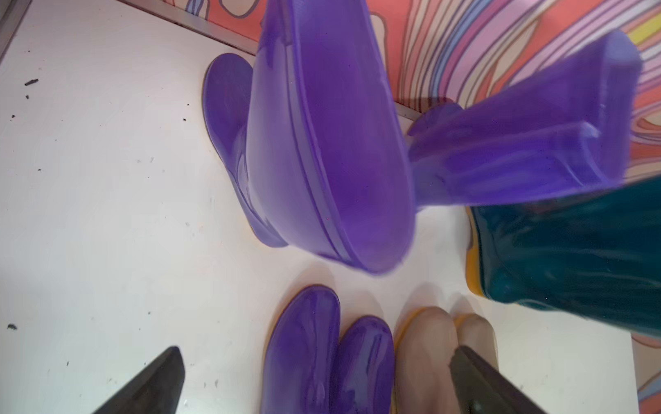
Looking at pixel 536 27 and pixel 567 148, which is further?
pixel 536 27

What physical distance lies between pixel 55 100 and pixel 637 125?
849 millimetres

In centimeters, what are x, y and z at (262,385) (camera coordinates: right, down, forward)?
(-8.3, 20.1, 32.7)

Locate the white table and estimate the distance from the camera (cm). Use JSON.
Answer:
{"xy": [71, 179], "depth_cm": 29.2}

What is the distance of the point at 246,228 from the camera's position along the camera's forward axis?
13.94 inches

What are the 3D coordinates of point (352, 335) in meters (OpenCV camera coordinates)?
(0.026, 0.154, 0.351)

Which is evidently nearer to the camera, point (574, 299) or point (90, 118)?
point (90, 118)

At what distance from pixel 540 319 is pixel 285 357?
487mm

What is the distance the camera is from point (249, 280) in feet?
1.130

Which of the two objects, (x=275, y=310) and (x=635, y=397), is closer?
(x=275, y=310)

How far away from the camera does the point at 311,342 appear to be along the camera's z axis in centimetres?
31.4

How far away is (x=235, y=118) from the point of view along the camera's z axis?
334mm

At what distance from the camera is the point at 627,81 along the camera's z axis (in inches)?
8.68

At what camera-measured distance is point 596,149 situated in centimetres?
18.8

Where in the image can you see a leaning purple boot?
(326,136)

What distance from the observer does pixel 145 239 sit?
309 mm

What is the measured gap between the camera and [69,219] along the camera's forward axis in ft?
0.936

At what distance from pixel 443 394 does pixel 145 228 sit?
407 mm

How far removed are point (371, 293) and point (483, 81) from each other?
13.89 inches
